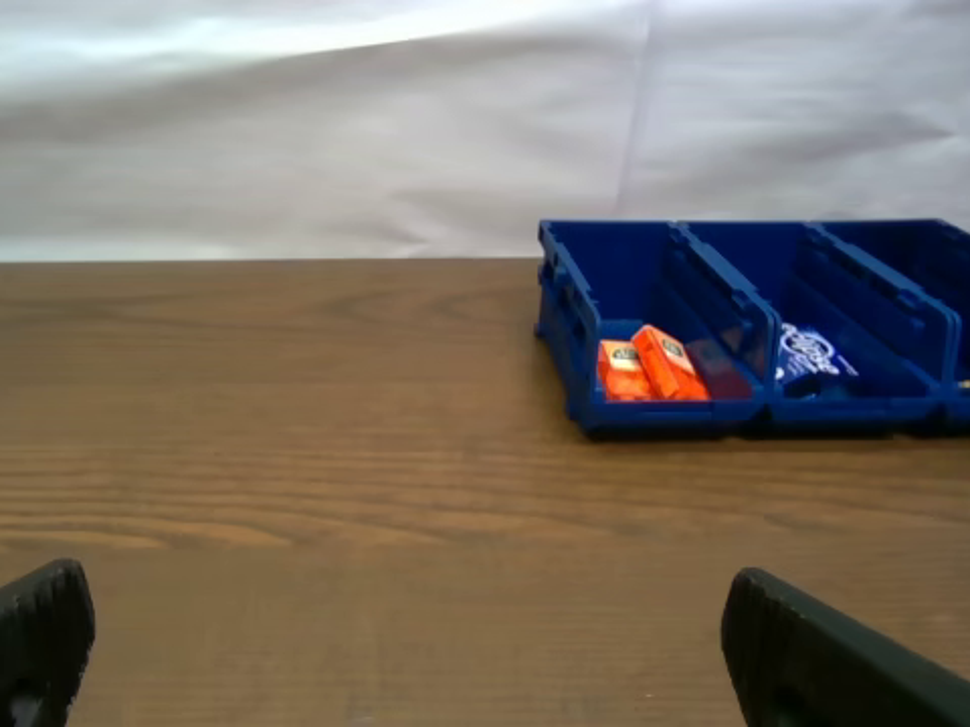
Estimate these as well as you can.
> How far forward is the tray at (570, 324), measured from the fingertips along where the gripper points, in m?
0.303
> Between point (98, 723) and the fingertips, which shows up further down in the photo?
point (98, 723)
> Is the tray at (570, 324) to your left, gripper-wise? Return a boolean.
false
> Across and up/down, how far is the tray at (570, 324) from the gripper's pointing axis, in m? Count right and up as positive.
(0.088, -0.082)
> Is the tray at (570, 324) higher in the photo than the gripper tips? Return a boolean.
true
